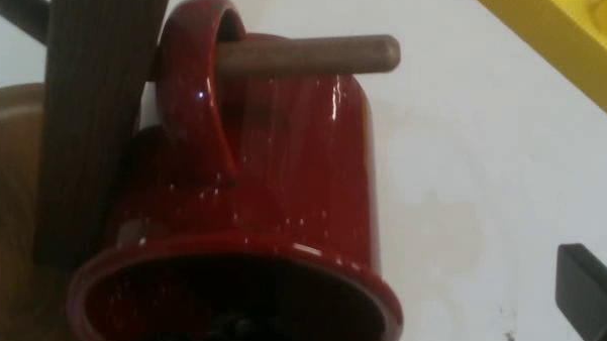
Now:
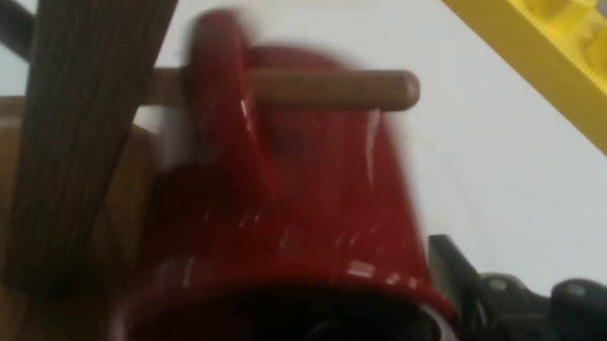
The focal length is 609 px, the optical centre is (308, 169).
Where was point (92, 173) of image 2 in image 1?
[109, 147]
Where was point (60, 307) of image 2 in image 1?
hidden
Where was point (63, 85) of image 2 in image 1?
[77, 65]
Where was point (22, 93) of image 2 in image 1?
[42, 78]
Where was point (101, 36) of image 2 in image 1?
[109, 17]
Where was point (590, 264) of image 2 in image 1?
[599, 223]
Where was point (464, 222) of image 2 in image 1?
[472, 187]
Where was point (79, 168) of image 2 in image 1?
[97, 144]
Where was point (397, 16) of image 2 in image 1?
out of view
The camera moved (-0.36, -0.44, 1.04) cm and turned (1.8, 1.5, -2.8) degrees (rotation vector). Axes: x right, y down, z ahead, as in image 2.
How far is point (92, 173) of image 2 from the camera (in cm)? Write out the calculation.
In image 1: (109, 147)
Lens distortion: small
Without the rotation = (109, 147) rotated by (-1.8, -1.5, 2.8) degrees = (92, 156)
Shift in y = 156 - 173 = -17 px
Pixels from centre = 156 - 169 = -13 px
Depth = (focal length × move down - pixels from centre × move ahead) / shift = (609 × (-0.44) - (-13) × 1.04) / (-17) = (-267.96 - (-13.52)) / (-17) = -254.44 / (-17) = 15.0 cm
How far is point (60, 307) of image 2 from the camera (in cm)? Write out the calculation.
In image 1: hidden, so can't triangulate
Estimated depth ≈ 23.4 cm
